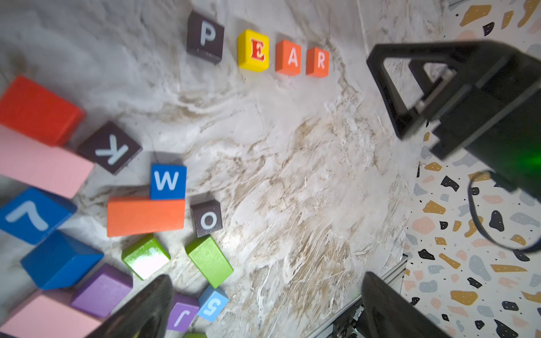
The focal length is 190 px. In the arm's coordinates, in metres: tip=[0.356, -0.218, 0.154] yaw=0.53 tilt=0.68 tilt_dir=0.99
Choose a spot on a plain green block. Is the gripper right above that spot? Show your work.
Plain green block: pixel (203, 251)
Going straight down, the gripper lands at: (195, 208)
Error right in the image ≈ 0.005 m
Error up in the image ≈ -0.047 m
Image right, in the arm's axes = (cos(yaw), sin(yaw)) = (cos(0.53), sin(0.53)) = (0.863, 0.506)
Image up, in the arm's axes = (-sin(yaw), cos(yaw)) = (-0.506, 0.863)
Move = error right × image right + error up × image up = 0.005 × (0.863, 0.506) + (-0.047) × (-0.506, 0.863) = (0.028, -0.038) m
Target = tip + move = (0.356, -0.218) + (0.028, -0.038) = (0.384, -0.256) m
Length of the move = √(0.028² + (-0.038)²) = 0.047 m
Lined up (within 0.02 m)? 0.047 ≥ 0.02, so no
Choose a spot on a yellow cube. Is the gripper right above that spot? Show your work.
Yellow cube: pixel (252, 41)
Going straight down, the gripper lands at: (195, 208)
Error right in the image ≈ 0.064 m
Error up in the image ≈ 0.157 m
Image right, in the arm's axes = (cos(yaw), sin(yaw)) = (cos(0.53), sin(0.53)) = (0.863, 0.506)
Image up, in the arm's axes = (-sin(yaw), cos(yaw)) = (-0.506, 0.863)
Move = error right × image right + error up × image up = 0.064 × (0.863, 0.506) + 0.157 × (-0.506, 0.863) = (-0.024, 0.168) m
Target = tip + move = (0.356, -0.218) + (-0.024, 0.168) = (0.332, -0.050) m
Length of the move = √((-0.024)² + 0.168²) = 0.170 m
Lined up (within 0.02 m)? 0.170 ≥ 0.02, so no
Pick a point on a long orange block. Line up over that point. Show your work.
Long orange block: pixel (136, 215)
Going straight down, the gripper lands at: (195, 208)
Error right in the image ≈ -0.050 m
Error up in the image ≈ 0.005 m, after correcting for the viewing angle (in raw pixels, the point is below the landing spot)
Image right, in the arm's axes = (cos(yaw), sin(yaw)) = (cos(0.53), sin(0.53)) = (0.863, 0.506)
Image up, in the arm's axes = (-sin(yaw), cos(yaw)) = (-0.506, 0.863)
Move = error right × image right + error up × image up = -0.050 × (0.863, 0.506) + 0.005 × (-0.506, 0.863) = (-0.046, -0.021) m
Target = tip + move = (0.356, -0.218) + (-0.046, -0.021) = (0.310, -0.239) m
Length of the move = √((-0.046)² + (-0.021)²) = 0.051 m
Already lined up (within 0.02 m)? 0.051 ≥ 0.02, so no
